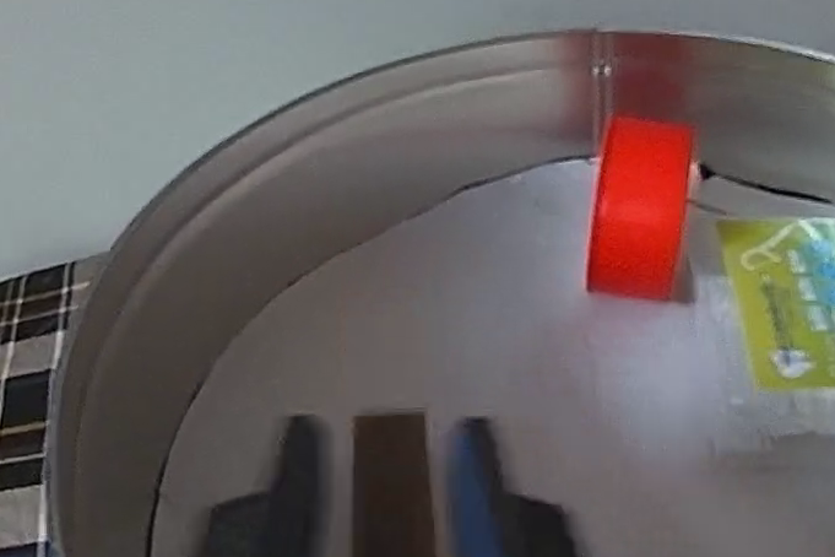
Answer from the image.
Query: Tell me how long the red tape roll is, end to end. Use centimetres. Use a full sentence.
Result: The longest visible dimension of the red tape roll is 4.9 centimeters.
